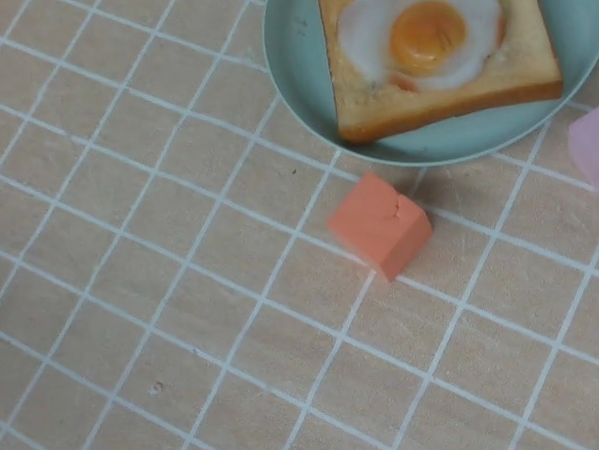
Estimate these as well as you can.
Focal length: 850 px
In this image, which is closer: point (125, 58) or point (416, 180)?
(1) point (416, 180)
(2) point (125, 58)
(1)
Find the depth of point (479, 55).
(1) 137.0 cm
(2) 24.3 cm
(3) 77.0 cm
(4) 43.3 cm
(4)
How much distance separates the camera from the toast at pixel (523, 66)?
(1) 23.0 cm
(2) 146.6 cm
(3) 42.7 cm
(4) 79.1 cm
(3)
Please report the distance between the lens and the egg at pixel (424, 34).
(1) 74.5 cm
(2) 126.9 cm
(3) 43.7 cm
(3)
